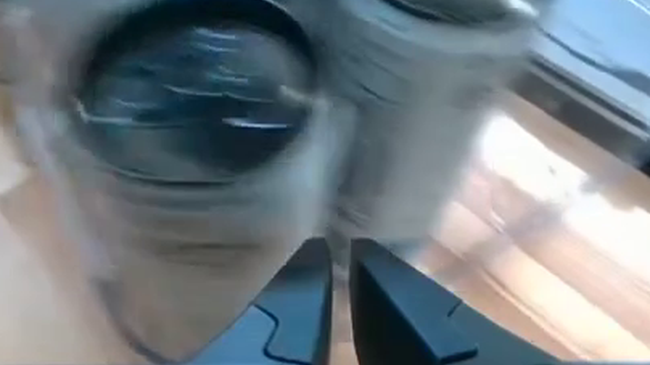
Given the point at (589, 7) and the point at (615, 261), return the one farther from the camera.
the point at (589, 7)
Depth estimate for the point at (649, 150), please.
roughly 319 mm
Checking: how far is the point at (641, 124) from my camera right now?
roughly 325 mm
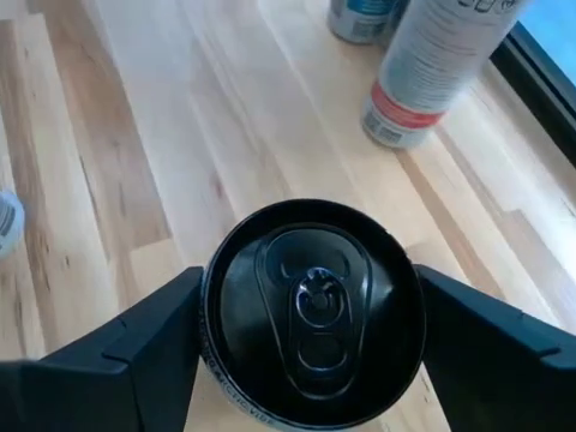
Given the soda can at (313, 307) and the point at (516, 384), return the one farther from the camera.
the soda can at (313, 307)
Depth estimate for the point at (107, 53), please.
roughly 305 mm
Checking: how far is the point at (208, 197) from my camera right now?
roughly 270 mm
